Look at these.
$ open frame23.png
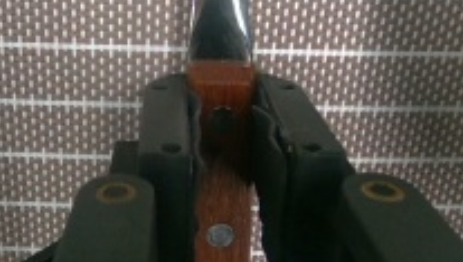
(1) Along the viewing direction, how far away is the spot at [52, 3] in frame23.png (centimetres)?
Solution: 9.5 cm
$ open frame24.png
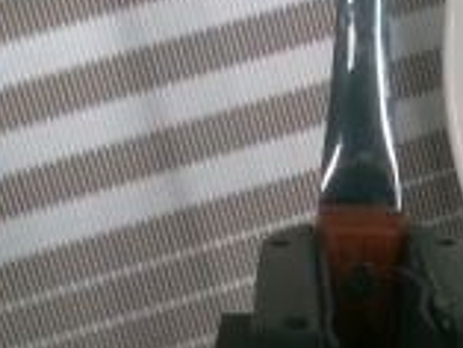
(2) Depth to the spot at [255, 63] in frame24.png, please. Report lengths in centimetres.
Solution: 18.4 cm
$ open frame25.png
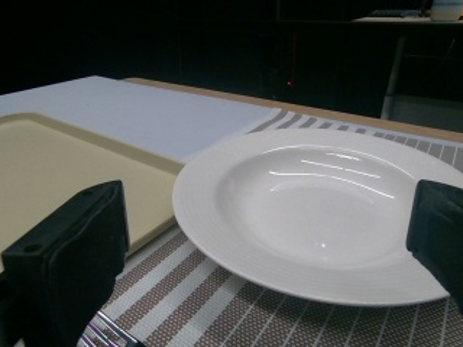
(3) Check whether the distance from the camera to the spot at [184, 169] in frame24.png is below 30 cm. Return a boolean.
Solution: True
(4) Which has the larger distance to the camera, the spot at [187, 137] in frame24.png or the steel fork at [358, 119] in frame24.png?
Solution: The spot at [187, 137] in frame24.png
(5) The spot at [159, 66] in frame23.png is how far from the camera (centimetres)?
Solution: 10.3 cm
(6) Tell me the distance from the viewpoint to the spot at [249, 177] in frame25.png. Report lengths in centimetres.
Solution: 27.1 cm
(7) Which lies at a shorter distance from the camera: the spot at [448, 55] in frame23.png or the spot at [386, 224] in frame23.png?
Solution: The spot at [386, 224] in frame23.png
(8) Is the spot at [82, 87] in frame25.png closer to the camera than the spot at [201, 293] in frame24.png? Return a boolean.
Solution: False
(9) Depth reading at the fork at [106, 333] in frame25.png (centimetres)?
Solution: 16.5 cm
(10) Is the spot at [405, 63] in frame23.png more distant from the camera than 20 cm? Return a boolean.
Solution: False
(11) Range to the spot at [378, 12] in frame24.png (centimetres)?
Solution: 9.9 cm
